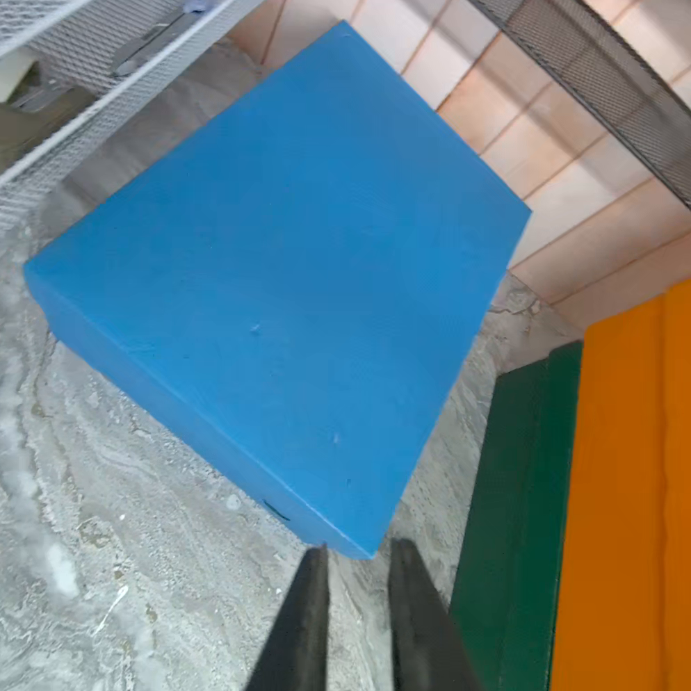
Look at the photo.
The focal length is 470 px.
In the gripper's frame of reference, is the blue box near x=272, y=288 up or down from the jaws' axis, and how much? Down: 1.8 in.
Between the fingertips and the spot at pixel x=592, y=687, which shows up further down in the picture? The spot at pixel x=592, y=687.
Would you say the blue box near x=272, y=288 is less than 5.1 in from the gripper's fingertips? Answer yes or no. No.
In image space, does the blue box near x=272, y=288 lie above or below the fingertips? Above.
